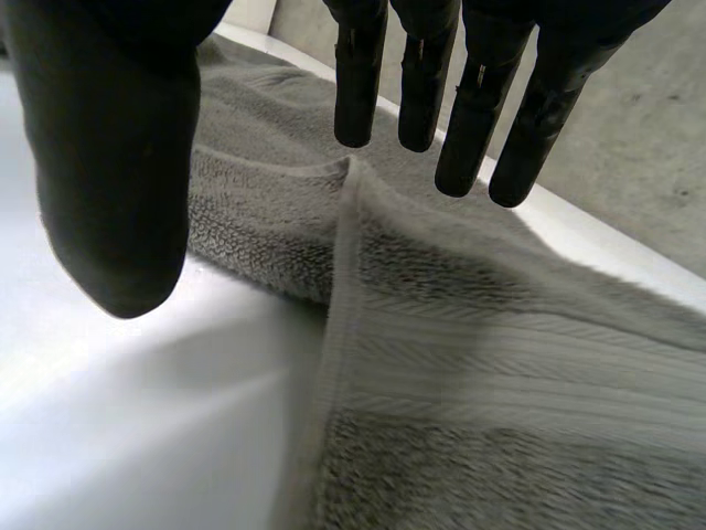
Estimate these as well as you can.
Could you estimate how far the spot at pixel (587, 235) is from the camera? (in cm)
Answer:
49.8 centimeters.
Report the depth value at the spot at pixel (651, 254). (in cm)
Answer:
54.6 centimeters.
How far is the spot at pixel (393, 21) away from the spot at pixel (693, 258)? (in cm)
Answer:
57.0 centimeters.
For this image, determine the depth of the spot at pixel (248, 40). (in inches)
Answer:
30.1 inches.
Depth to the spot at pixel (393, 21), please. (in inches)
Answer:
28.7 inches.
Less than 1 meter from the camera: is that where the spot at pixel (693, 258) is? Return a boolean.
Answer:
True
